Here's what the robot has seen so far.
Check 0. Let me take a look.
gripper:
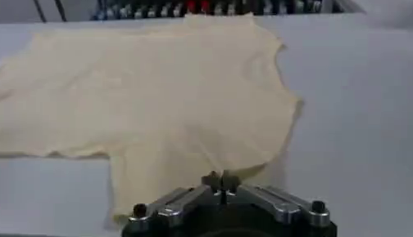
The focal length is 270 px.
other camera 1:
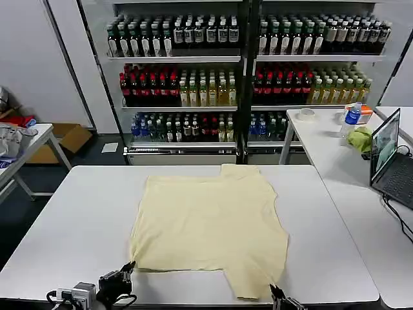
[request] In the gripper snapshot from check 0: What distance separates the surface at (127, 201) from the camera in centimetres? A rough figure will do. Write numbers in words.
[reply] twenty-eight centimetres
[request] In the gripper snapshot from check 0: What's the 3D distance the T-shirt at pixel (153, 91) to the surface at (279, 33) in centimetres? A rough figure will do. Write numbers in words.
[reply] thirty-two centimetres
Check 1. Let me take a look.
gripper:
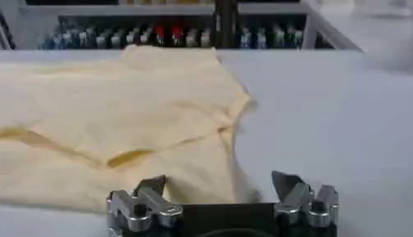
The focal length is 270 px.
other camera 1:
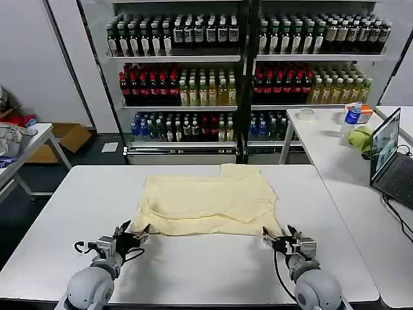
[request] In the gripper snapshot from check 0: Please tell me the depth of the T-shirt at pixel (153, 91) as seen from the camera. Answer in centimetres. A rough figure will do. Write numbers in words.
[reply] forty-four centimetres
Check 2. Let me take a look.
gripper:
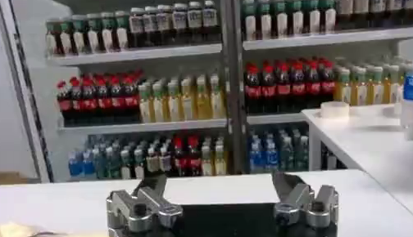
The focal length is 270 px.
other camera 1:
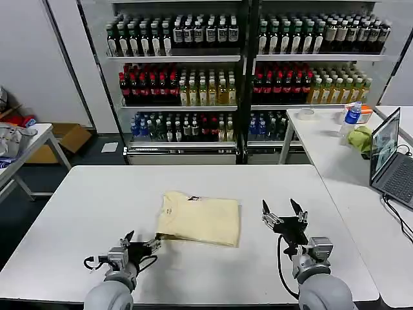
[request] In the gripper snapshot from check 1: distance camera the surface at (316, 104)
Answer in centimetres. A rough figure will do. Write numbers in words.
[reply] thirty-five centimetres
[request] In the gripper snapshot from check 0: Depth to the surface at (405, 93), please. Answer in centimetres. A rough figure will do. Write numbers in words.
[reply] thirty-nine centimetres
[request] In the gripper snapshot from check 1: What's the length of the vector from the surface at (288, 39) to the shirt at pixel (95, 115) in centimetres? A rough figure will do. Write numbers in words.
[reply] one hundred eight centimetres
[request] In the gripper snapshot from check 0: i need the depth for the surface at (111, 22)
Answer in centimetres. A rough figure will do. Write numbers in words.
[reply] seventy-three centimetres
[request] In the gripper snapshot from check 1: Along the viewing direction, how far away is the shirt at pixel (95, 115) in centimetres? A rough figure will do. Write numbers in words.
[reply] thirty-four centimetres
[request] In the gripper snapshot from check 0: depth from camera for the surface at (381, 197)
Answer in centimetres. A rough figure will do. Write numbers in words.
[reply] twenty-six centimetres
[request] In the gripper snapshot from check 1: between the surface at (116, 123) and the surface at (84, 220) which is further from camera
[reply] the surface at (116, 123)
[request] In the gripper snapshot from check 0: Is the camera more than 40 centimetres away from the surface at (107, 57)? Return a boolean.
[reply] true
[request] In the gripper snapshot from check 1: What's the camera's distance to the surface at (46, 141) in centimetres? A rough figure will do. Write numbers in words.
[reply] thirty centimetres
